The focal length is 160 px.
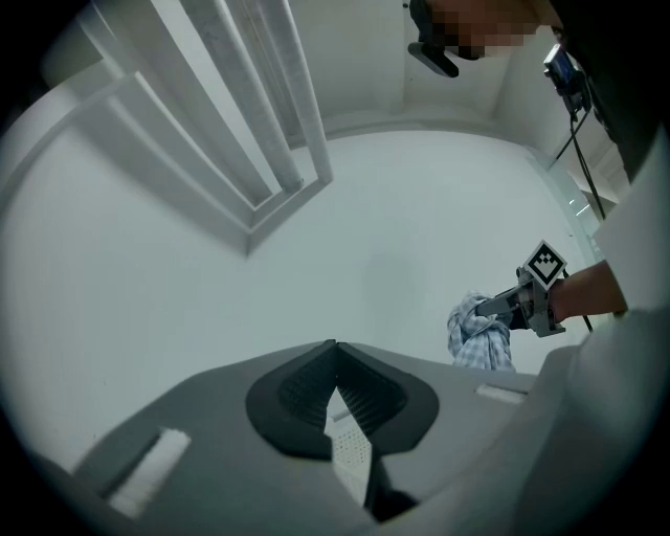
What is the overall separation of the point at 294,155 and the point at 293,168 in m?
0.458

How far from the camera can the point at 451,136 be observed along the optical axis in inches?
36.75

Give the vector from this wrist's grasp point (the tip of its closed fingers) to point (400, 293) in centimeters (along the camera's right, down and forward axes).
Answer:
(26.1, 6.4, 51.8)

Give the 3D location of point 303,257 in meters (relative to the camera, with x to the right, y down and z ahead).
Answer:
(-0.163, -0.043, 0.772)

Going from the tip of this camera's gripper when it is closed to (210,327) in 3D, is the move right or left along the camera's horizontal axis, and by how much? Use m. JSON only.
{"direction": "left", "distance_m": 0.517}

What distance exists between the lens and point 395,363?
0.221ft

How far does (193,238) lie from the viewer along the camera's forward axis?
505 millimetres

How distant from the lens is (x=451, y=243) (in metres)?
0.653

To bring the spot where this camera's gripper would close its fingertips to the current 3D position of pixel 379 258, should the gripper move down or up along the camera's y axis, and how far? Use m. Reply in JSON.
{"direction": "up", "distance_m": 0.088}

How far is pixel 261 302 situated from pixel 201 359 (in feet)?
1.205

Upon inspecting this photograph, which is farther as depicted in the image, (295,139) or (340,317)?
(295,139)

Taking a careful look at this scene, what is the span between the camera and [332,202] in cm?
85.9

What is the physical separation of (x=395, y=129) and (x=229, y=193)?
1.475m

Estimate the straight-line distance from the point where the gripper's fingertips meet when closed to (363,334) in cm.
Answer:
54.7

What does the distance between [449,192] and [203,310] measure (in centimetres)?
134.5

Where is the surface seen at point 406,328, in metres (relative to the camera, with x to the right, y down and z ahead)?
(0.282, 0.250, 0.577)

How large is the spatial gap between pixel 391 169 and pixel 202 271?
1.149 metres

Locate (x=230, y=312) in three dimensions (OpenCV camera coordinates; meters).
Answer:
(-0.497, 0.222, 0.651)

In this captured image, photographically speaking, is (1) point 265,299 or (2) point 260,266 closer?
(1) point 265,299

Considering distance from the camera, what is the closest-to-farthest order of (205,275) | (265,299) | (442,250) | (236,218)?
(205,275) → (442,250) → (265,299) → (236,218)

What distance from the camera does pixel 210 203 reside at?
24.04 inches

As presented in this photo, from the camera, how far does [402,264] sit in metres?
0.668

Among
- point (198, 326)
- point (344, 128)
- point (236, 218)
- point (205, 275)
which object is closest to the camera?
point (198, 326)

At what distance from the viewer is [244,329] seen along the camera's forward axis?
0.690 m

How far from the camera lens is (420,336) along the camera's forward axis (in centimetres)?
55.4

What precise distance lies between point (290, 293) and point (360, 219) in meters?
0.506
